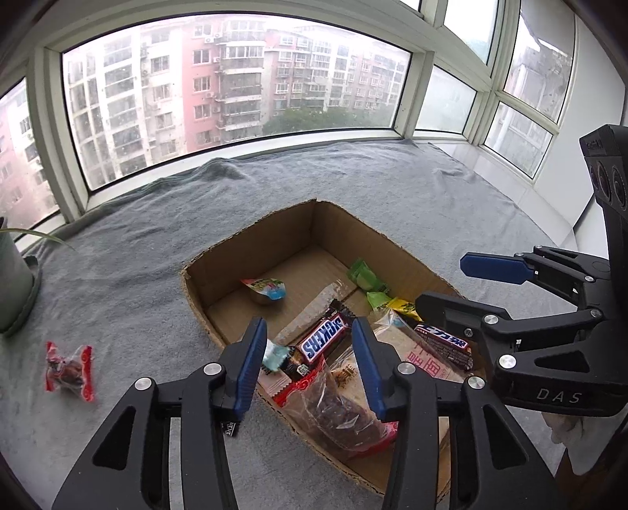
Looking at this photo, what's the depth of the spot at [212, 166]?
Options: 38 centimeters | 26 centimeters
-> 38 centimeters
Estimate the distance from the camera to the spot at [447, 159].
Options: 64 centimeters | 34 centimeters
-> 64 centimeters
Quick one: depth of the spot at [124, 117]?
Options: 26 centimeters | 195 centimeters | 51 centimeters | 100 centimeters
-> 26 centimeters
